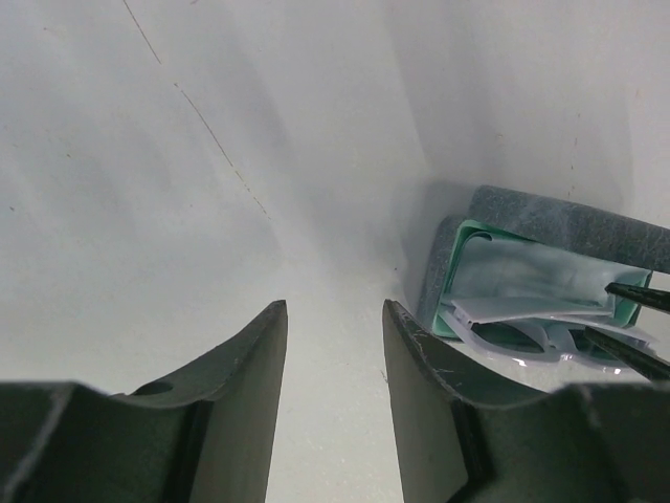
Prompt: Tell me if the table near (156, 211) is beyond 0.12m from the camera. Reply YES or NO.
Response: YES

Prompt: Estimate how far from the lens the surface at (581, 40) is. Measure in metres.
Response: The surface at (581, 40) sits about 0.223m away.

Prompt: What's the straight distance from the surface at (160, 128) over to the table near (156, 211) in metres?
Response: Straight line: 0.033m.

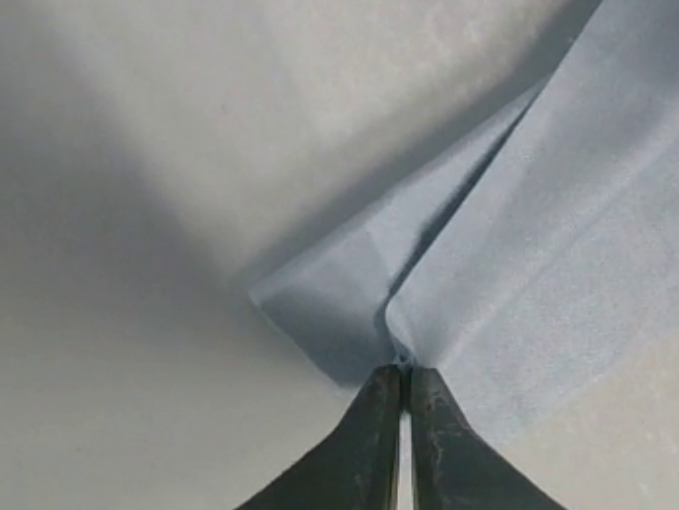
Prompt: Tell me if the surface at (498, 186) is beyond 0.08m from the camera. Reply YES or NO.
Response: YES

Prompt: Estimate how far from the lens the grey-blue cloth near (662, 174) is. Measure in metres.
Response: The grey-blue cloth near (662, 174) sits about 0.151m away.

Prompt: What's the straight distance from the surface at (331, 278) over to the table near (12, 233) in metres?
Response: Straight line: 0.054m.

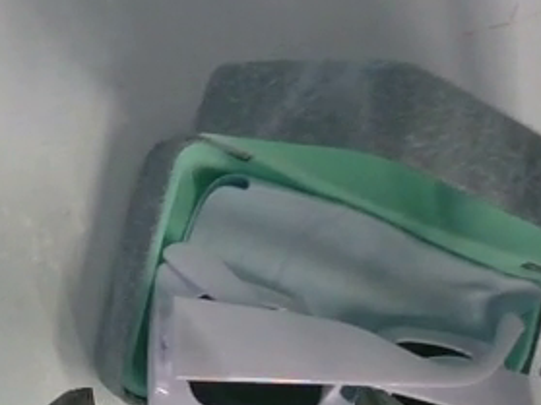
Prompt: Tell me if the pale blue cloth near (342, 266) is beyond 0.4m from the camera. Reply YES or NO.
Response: NO

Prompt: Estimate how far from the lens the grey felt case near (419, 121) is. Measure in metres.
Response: The grey felt case near (419, 121) sits about 0.129m away.

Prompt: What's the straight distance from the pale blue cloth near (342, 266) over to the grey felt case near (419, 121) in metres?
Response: Straight line: 0.103m.

